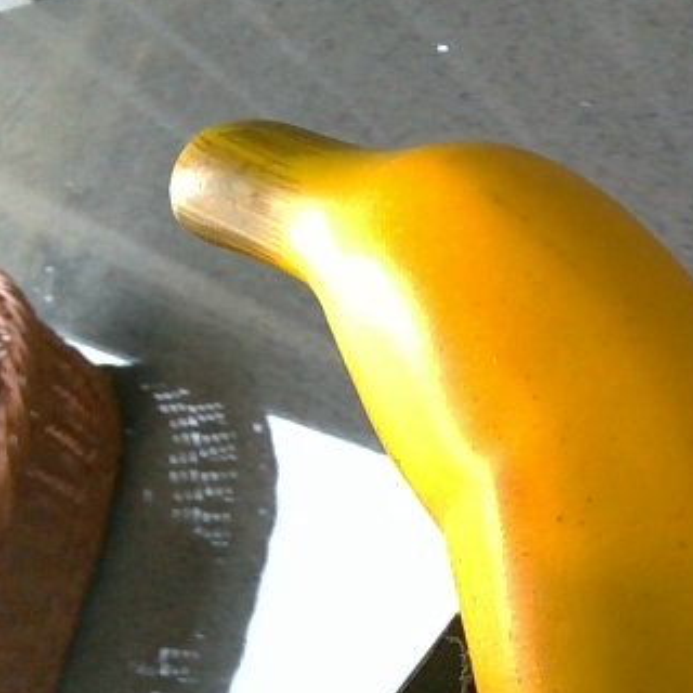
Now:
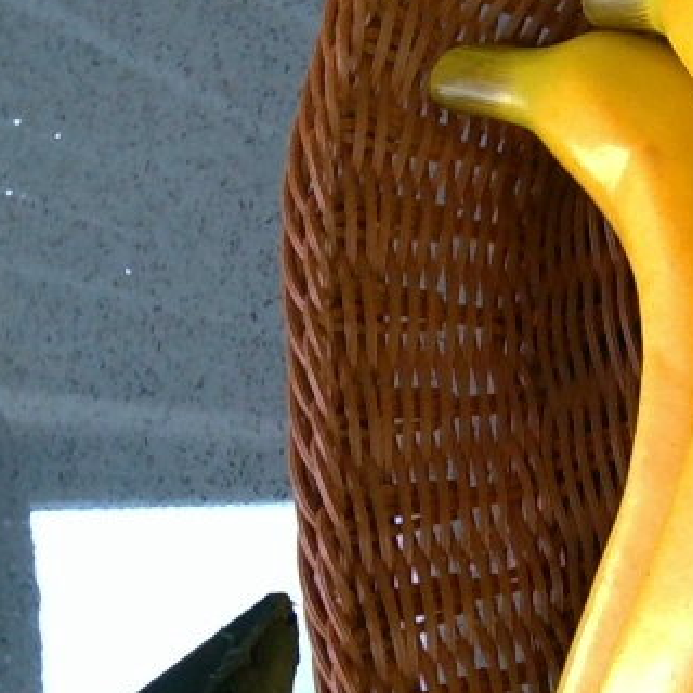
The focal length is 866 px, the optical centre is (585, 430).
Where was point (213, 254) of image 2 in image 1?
hidden
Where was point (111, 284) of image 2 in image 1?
hidden
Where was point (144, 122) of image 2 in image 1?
hidden
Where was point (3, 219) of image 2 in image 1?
hidden
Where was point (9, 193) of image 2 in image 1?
hidden
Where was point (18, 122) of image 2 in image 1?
hidden
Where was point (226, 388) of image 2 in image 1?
hidden
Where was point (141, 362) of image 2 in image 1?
hidden
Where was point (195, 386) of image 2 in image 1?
hidden
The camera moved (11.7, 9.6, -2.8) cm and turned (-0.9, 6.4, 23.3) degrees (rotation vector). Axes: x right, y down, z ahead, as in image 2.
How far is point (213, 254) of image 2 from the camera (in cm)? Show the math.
In image 1: hidden, so can't triangulate
Depth ≈ 31.1 cm
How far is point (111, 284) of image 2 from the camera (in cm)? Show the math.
In image 1: hidden, so can't triangulate
Depth ≈ 33.6 cm
